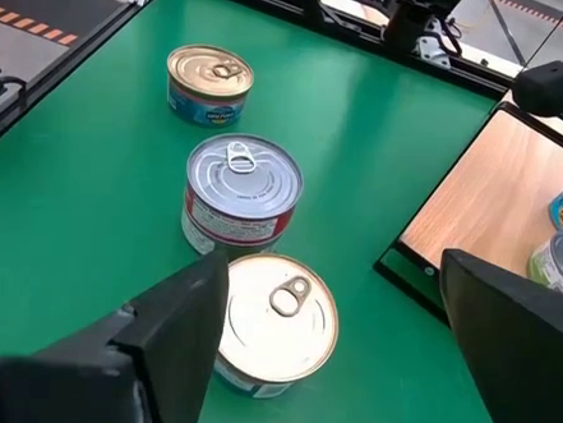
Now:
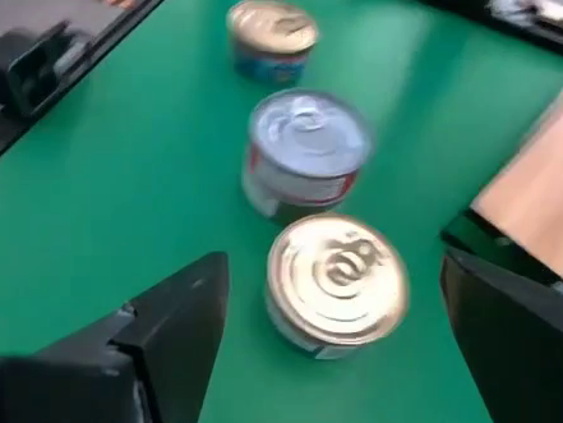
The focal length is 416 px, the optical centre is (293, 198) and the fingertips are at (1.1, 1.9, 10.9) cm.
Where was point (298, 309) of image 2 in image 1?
[237, 349]
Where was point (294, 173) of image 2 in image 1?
[229, 215]
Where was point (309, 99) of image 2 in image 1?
[243, 143]
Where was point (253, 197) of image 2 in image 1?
[192, 240]
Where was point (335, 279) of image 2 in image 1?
[272, 316]
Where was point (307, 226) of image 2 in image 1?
[242, 266]
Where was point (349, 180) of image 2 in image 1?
[283, 221]
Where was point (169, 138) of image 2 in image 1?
[107, 183]
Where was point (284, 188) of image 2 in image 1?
[220, 230]
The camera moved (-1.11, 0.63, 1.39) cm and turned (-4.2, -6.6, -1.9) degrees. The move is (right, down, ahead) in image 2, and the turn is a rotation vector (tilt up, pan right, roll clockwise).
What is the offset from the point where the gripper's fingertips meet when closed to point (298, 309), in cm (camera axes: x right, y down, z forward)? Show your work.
Same point in image 1: (237, 349)
Lens distortion: small, but there's too little parallax to triangulate reliably
Depth ≈ 22.6 cm
Right of the camera = (x - centre x) · depth / focal length = (298 - 293) · 22.6 / 416 = 0.3 cm
Down from the camera = (y - centre y) · depth / focal length = (309 - 198) · 22.6 / 416 = 6.0 cm
From the fingertips = (right, down, depth) - fingertips = (0.3, 6.0, 22.6) - (1.1, 1.9, 10.9) = (-0.8, 4.1, 11.7) cm
Between the fingers? no
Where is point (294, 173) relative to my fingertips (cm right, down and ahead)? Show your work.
Same point in image 1: (229, 215)
Lens distortion: small
Without the rotation = (229, 215) rotated by (4.2, 6.6, 1.9) degrees = (277, 183)
Parallax in x = 277 - 294 = -17 px
Pixels from centre = 277 - 293 = -16 px
Depth = (focal length · move right - pixels from centre · move ahead) / parallax = (416 · (-1.11) - (-16) · 1.39) / (-17) = (-461.76 - (-22.24)) / (-17) = -439.52 / (-17) = 25.9 cm
Right of the camera = (x - centre x) · depth / focal length = (294 - 293) · 25.9 / 416 = 0.1 cm
Down from the camera = (y - centre y) · depth / focal length = (173 - 198) · 25.9 / 416 = -1.6 cm
From the fingertips = (right, down, depth) - fingertips = (0.1, -1.6, 25.9) - (1.1, 1.9, 10.9) = (-1.0, -3.5, 15.0) cm
Between the fingers? no
